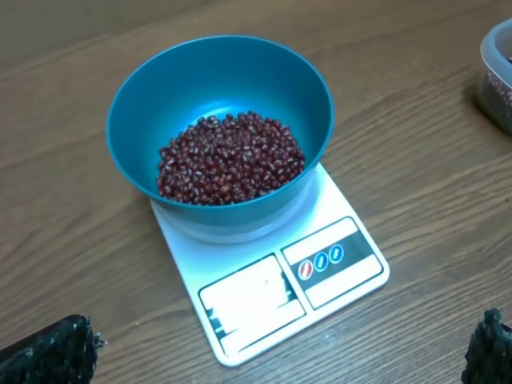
gripper aim correction toward the blue bowl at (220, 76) = left by 6.1 cm / up by 1.5 cm
sideways move to the white scale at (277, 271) = left by 0.8 cm
remaining fingertip advance to the blue bowl = 29.9 cm
approach-axis distance from the fingertips to the white scale = 18.8 cm
